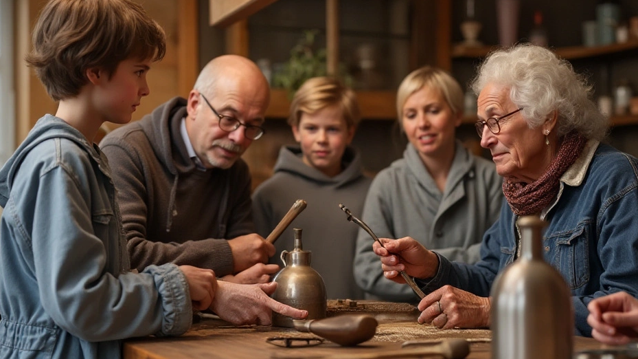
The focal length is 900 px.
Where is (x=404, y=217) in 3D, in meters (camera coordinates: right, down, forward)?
(0.33, 0.15, 3.47)

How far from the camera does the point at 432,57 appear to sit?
5.98 meters

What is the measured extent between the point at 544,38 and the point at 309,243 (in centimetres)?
318

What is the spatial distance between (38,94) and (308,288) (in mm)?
3269

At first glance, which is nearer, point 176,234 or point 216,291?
point 216,291

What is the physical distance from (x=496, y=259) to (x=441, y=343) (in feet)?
3.41

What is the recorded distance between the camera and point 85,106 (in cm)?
202

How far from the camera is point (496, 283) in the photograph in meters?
1.27

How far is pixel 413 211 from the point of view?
11.4 ft

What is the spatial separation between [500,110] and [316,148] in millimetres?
1281

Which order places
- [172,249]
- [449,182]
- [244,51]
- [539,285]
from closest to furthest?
[539,285] → [172,249] → [449,182] → [244,51]

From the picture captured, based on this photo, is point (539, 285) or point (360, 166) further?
point (360, 166)

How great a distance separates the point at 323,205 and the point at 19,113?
244 cm

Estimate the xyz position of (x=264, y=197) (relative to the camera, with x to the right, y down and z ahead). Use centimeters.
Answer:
(-22, 7, 358)

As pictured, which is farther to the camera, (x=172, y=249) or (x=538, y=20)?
(x=538, y=20)

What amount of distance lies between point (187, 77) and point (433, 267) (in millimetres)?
3115

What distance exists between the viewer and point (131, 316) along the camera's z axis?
187 cm

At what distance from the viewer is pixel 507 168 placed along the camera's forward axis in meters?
2.45

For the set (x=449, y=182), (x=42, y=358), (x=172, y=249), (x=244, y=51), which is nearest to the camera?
(x=42, y=358)

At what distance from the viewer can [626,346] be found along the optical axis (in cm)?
151

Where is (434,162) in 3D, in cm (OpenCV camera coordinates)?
(46, -7, 355)

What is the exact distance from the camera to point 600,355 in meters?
1.37

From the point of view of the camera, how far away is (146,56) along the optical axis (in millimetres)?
2077
